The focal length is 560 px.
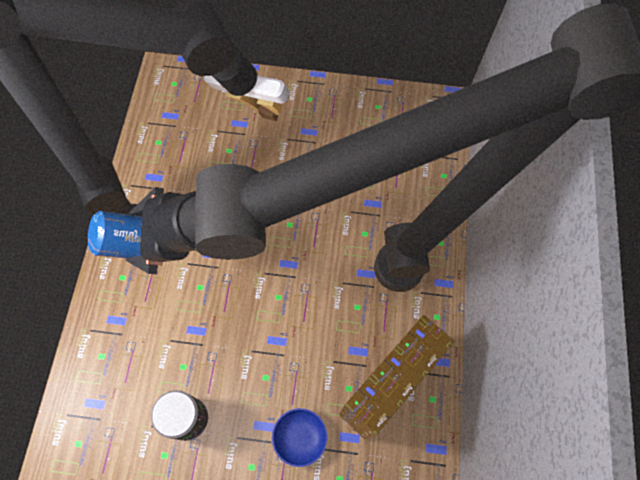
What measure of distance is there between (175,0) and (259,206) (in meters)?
1.990

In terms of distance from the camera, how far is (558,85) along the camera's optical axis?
526 millimetres

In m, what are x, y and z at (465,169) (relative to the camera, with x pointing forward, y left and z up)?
(0.747, -0.193, 0.094)

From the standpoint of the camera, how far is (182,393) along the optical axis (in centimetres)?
90.5

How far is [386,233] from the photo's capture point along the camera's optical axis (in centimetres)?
100.8

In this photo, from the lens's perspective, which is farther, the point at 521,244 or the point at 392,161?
the point at 521,244

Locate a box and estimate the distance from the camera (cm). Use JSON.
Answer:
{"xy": [396, 378], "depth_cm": 83.3}

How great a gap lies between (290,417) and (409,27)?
1.734 metres

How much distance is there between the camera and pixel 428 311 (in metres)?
1.074

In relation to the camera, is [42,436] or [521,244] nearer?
[521,244]

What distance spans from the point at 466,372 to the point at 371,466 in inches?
9.22

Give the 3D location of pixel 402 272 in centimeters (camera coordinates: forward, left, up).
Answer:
(99.4, -14.6, -5.7)

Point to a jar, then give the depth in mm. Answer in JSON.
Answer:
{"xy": [115, 235], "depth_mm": 817}

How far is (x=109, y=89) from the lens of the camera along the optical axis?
6.868ft

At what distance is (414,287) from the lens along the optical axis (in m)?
1.086

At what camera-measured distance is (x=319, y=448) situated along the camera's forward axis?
969 millimetres

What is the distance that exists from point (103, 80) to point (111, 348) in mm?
1400

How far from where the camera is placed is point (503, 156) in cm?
66.8

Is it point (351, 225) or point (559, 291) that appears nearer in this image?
point (559, 291)
